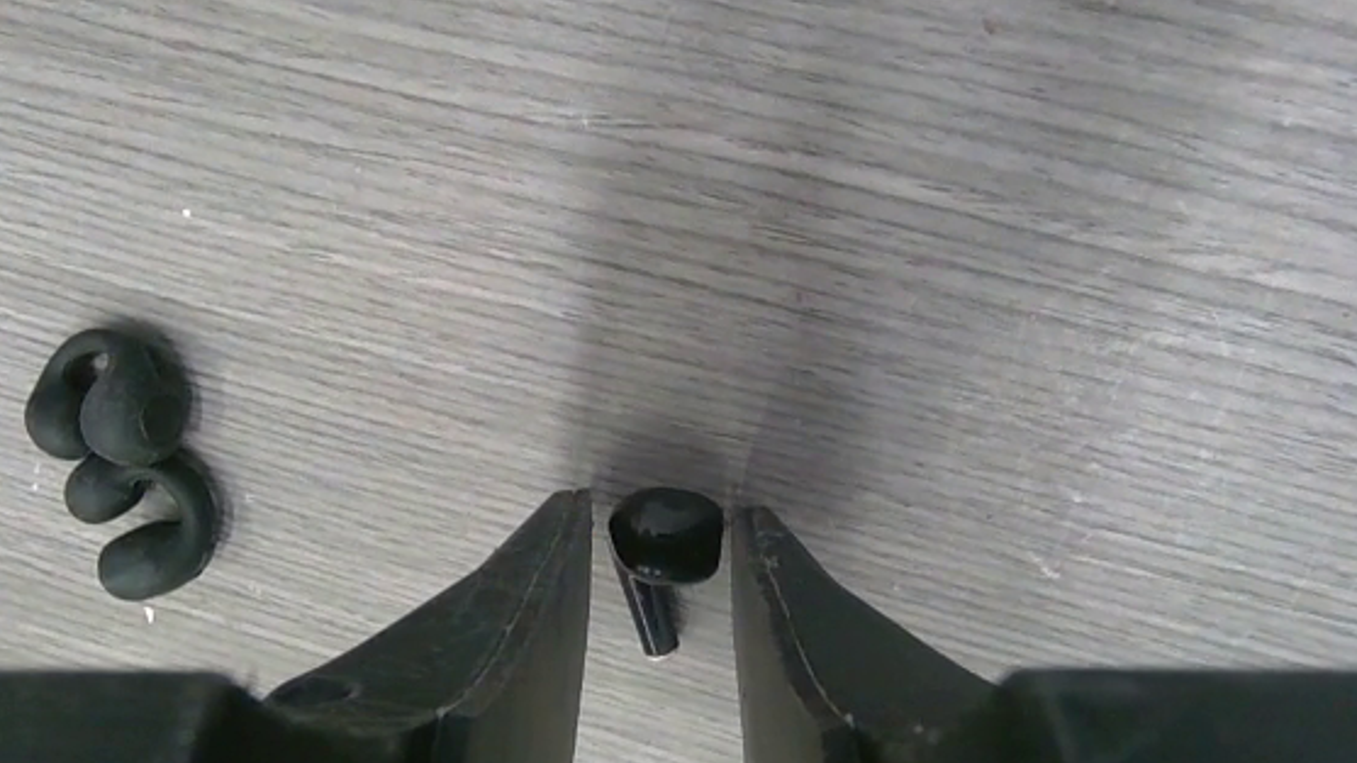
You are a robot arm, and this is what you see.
How far into the scene is the glossy black earbud located at (115, 401), counting from the camera? In cm, please. Leave out the unit. Answer: 14.8
How broad is the glossy black earbud located at (115, 401)? In cm, please. Leave out the unit. Answer: 2.5
